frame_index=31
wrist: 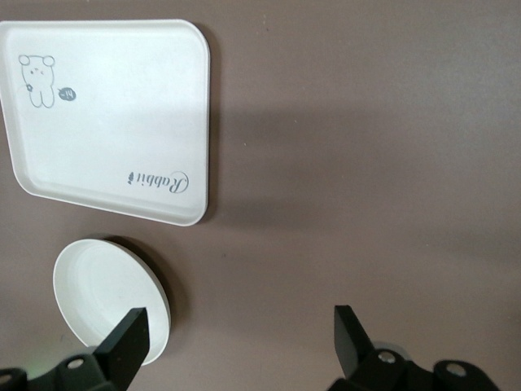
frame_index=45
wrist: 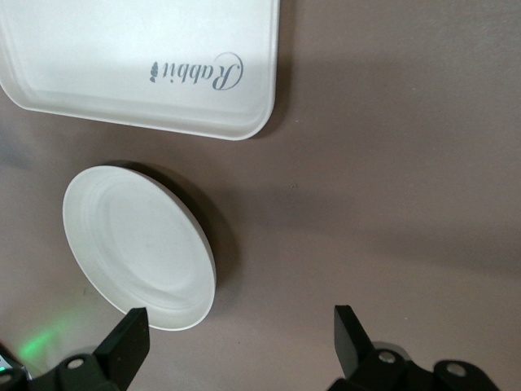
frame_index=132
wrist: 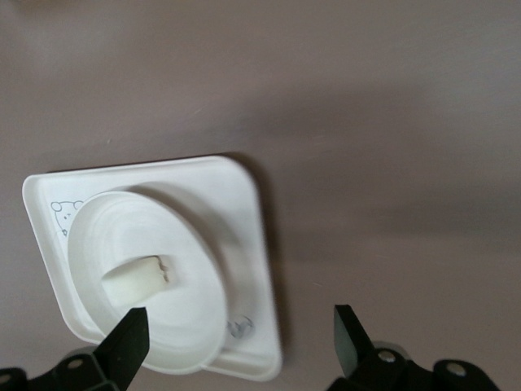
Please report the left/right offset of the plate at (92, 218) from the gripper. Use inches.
7.2 inches to the left, roughly.
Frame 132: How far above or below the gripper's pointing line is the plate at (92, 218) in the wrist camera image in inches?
Approximately 0.5 inches up.
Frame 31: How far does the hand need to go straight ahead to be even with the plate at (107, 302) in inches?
Around 11.8 inches to go.
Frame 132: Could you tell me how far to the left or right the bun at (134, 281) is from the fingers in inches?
4.8 inches to the left.
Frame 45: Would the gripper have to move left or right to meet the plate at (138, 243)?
Easy: left.
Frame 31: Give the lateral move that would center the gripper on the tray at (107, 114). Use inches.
It's 6.9 inches to the left.
